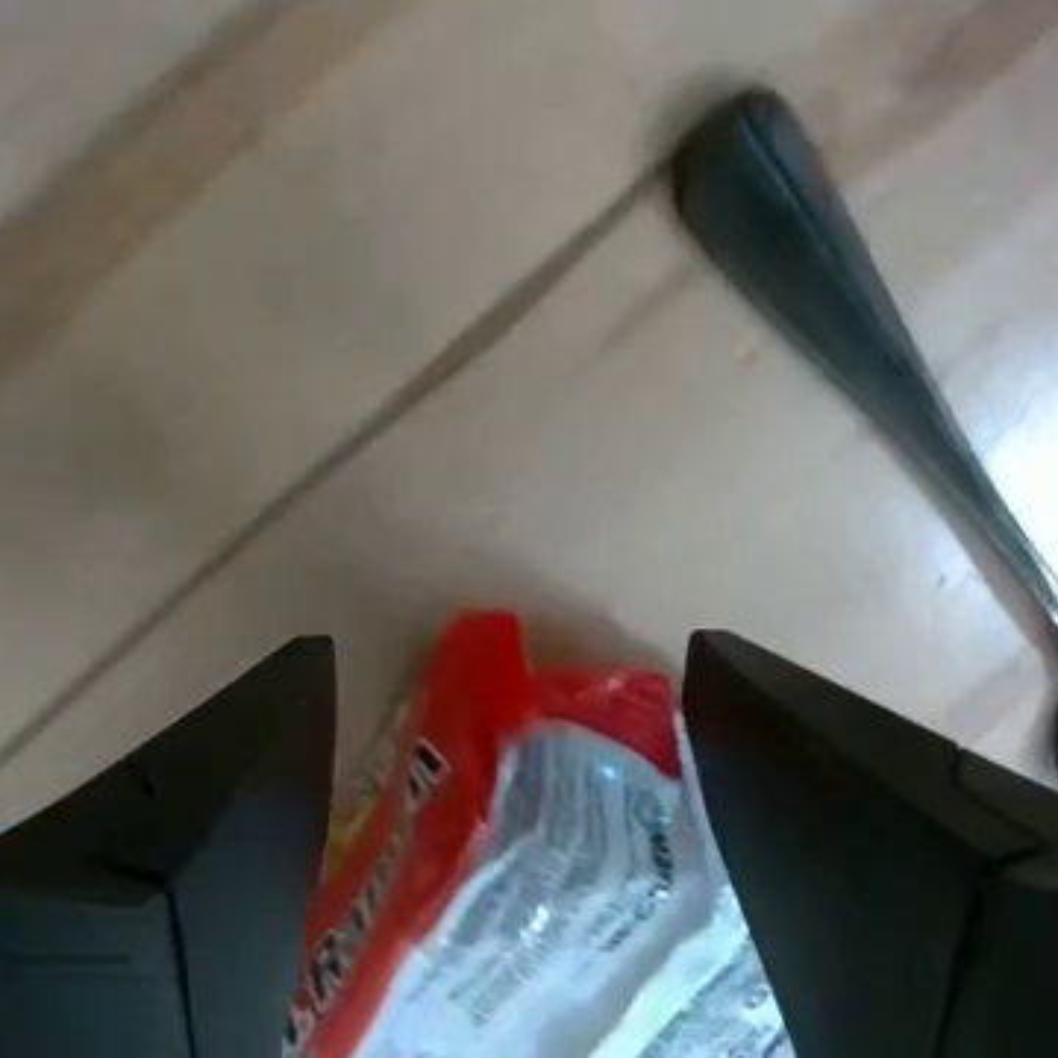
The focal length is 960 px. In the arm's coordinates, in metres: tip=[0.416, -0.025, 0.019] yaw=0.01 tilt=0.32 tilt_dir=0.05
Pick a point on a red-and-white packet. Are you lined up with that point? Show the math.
Red-and-white packet: pixel (521, 865)
Spot straight below the gripper: (488, 634)
Error right in the image: about -0.002 m
Error up in the image: about -0.020 m
Image right, in the arm's axes = (cos(yaw), sin(yaw)) = (cos(0.01), sin(0.01)) = (1.000, 0.010)
Image up, in the arm's axes = (-sin(yaw), cos(yaw)) = (-0.010, 1.000)
Move = error right * image right + error up * image up = -0.002 * (1.000, 0.010) + (-0.020) * (-0.010, 1.000) = (-0.002, -0.020) m
New position = tip + move = (0.416, -0.025) + (-0.002, -0.020) = (0.414, -0.045) m
Distance to move = sqrt((-0.002)^2 + (-0.020)^2) = 0.02010 m
Lined up (within 0.02 m)? 0.02010 >= 0.02, so no
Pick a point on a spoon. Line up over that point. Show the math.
Spoon: pixel (918, 442)
Spot straight below the gripper: (488, 634)
Error right in the image: about 0.075 m
Error up in the image: about 0.016 m
Image right, in the arm's axes = (cos(yaw), sin(yaw)) = (cos(0.01), sin(0.01)) = (1.000, 0.010)
Image up, in the arm's axes = (-sin(yaw), cos(yaw)) = (-0.010, 1.000)
Move = error right * image right + error up * image up = 0.075 * (1.000, 0.010) + 0.016 * (-0.010, 1.000) = (0.075, 0.017) m
New position = tip + move = (0.416, -0.025) + (0.075, 0.017) = (0.491, -0.008) m
Distance to move = sqrt(0.075^2 + 0.017^2) = 0.077 m
Lined up before moving (within 0.02 m)? 0.077 >= 0.02, so no
